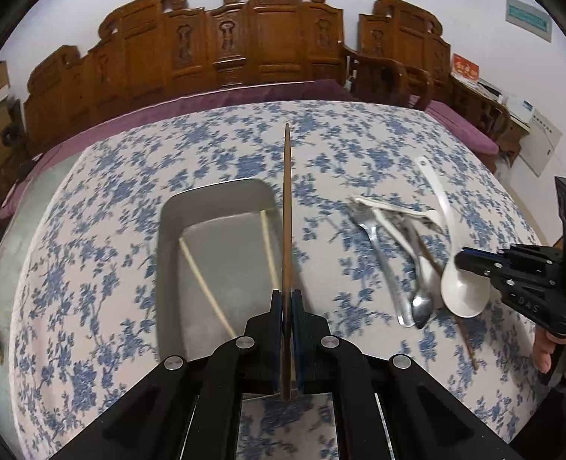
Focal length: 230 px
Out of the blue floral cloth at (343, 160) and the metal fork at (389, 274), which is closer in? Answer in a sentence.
Between the blue floral cloth at (343, 160) and the metal fork at (389, 274), the lens is nearest to the metal fork.
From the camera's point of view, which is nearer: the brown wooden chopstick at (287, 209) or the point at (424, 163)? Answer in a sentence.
Of the brown wooden chopstick at (287, 209) and the point at (424, 163), the shallower in depth is the brown wooden chopstick at (287, 209).
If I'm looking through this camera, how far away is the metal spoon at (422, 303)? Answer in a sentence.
From the lens, the metal spoon at (422, 303) is about 21.1 cm away.
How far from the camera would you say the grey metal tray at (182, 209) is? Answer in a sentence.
In camera coordinates, the grey metal tray at (182, 209) has a depth of 24.8 cm.
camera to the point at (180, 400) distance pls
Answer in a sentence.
From where the picture was taken, the point at (180, 400) is about 5.3 cm away.
